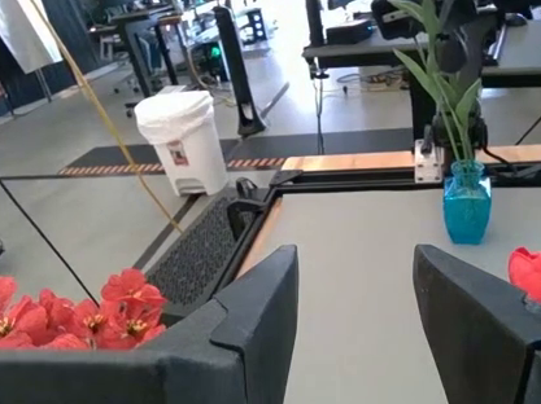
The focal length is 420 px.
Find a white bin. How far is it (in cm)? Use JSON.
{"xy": [175, 115], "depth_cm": 232.4}
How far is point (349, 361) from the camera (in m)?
0.51
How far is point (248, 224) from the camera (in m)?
0.77
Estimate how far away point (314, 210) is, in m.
0.79
